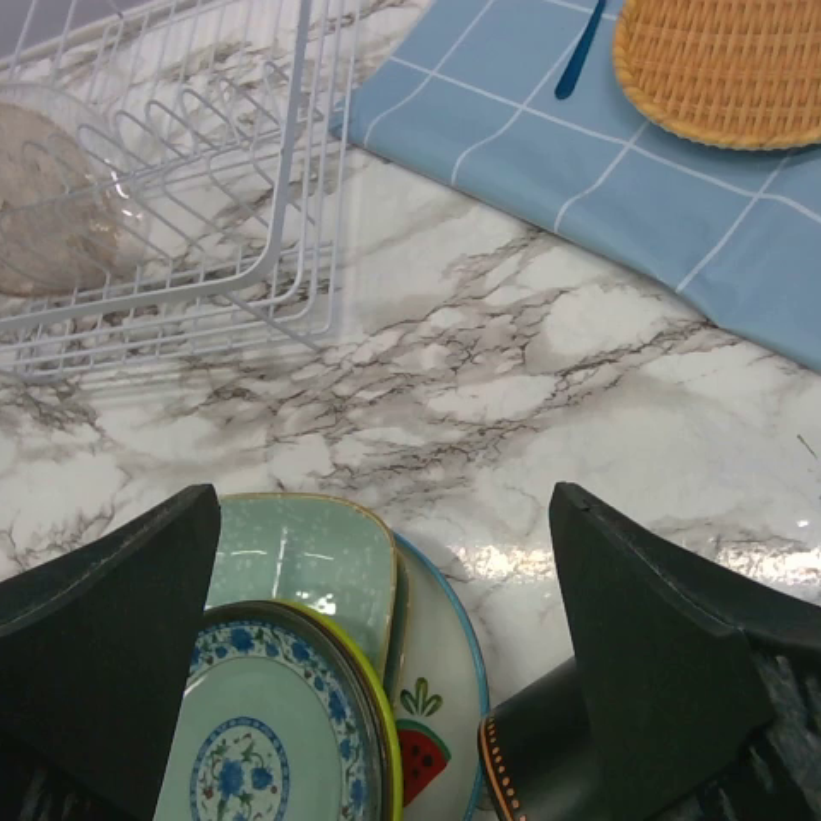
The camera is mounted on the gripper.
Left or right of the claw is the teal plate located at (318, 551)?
The answer is left.

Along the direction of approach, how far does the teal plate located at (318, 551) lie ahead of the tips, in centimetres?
8.4 cm ahead.

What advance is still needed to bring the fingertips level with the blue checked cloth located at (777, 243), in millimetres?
210 mm in the pointing direction.

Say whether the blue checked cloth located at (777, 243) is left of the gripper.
No

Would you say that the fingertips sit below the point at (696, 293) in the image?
Yes.

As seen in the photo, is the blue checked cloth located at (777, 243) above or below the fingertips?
In the photo, the blue checked cloth located at (777, 243) is above the fingertips.

